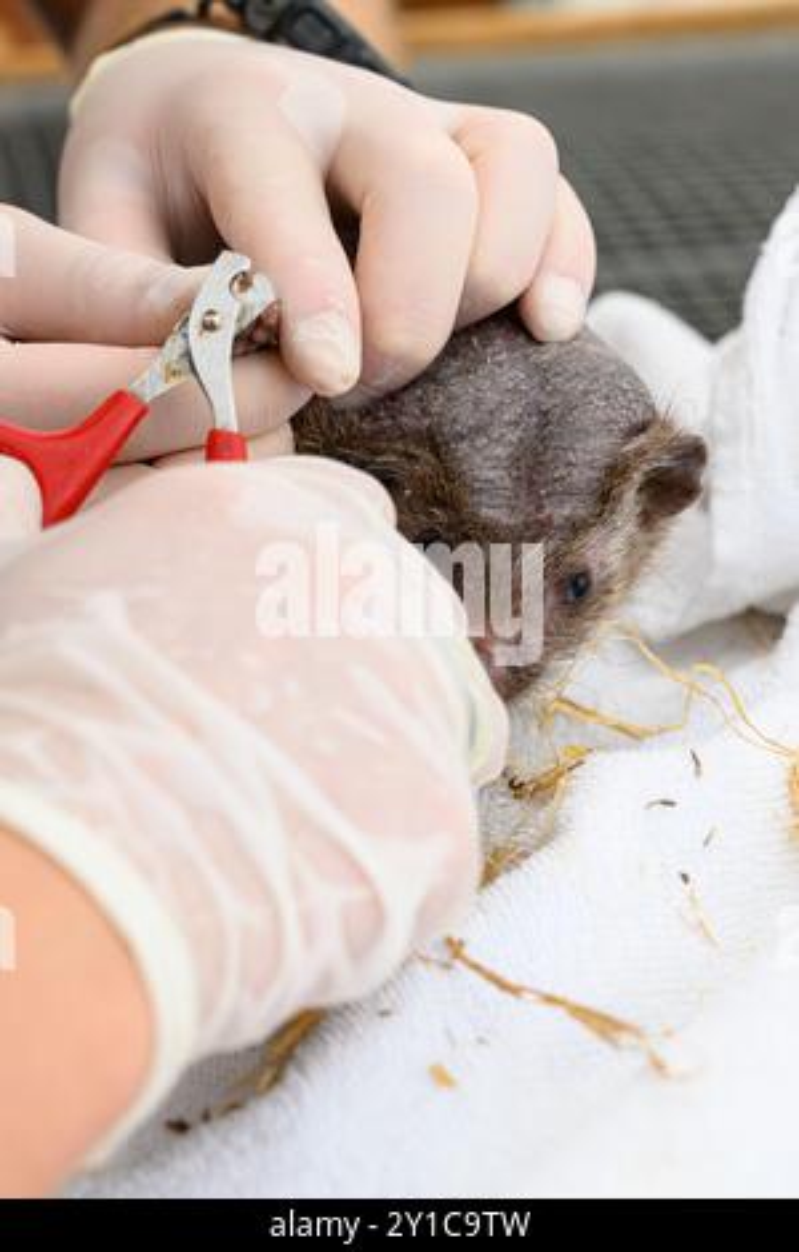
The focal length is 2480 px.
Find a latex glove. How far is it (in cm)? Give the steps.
Position in the image: (355, 158)
Endpoints: (78, 115), (589, 286)
Apparent size = sqrt((589 - 78)^2 + (286 - 115)^2) = 539 px
Actual size: about 13.0 cm
Distance = focal length * actual size / apparent size = 2480 * 13.0 / 539 = 59.8 cm
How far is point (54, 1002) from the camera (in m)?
0.410
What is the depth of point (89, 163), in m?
0.643
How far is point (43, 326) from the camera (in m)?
0.576
